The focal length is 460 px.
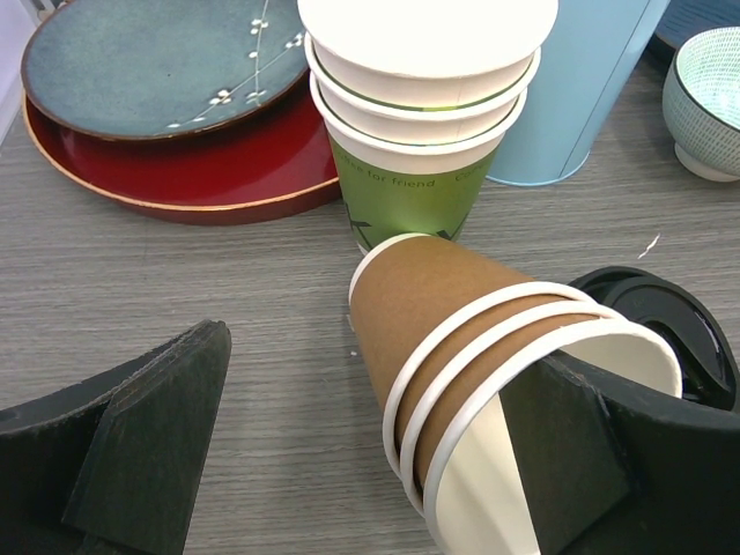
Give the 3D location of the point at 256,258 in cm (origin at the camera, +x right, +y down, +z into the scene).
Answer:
(-6.8, -1.3, 26.9)

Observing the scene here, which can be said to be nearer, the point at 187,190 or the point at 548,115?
the point at 548,115

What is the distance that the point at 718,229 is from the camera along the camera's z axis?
0.907 ft

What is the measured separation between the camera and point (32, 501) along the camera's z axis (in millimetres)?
63

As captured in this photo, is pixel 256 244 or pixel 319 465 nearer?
pixel 319 465

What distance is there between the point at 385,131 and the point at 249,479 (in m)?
0.163

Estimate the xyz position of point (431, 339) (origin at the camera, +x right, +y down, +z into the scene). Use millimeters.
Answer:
(16, 16, 122)

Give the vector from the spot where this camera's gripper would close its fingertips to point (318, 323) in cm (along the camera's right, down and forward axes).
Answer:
(-2.5, 0.5, 9.7)

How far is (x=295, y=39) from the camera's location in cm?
34.4

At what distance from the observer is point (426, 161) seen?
168mm

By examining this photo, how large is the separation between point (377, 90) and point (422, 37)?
0.021 meters

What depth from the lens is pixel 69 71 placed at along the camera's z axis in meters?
0.325

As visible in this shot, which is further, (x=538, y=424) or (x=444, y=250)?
(x=444, y=250)

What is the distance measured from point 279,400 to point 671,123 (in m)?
0.283

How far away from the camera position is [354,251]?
10.64 inches

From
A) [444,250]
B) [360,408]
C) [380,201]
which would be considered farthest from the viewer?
[360,408]

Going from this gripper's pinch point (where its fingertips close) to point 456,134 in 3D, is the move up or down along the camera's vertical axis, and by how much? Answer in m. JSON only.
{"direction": "up", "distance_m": 0.068}

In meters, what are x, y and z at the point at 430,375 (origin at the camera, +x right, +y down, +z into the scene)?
(0.015, 0.025, 0.117)

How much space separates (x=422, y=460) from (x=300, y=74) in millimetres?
280

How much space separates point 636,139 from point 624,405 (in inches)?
11.91

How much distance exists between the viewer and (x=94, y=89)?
321 millimetres

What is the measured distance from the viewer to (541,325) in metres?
0.111

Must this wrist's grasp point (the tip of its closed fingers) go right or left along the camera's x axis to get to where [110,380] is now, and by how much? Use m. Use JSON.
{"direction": "left", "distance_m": 0.053}

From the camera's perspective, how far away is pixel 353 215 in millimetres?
235

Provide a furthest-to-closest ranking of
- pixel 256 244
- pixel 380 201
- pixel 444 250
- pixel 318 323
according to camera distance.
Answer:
1. pixel 256 244
2. pixel 318 323
3. pixel 380 201
4. pixel 444 250

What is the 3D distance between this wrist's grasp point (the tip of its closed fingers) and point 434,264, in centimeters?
3.7

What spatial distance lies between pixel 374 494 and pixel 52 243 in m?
0.242
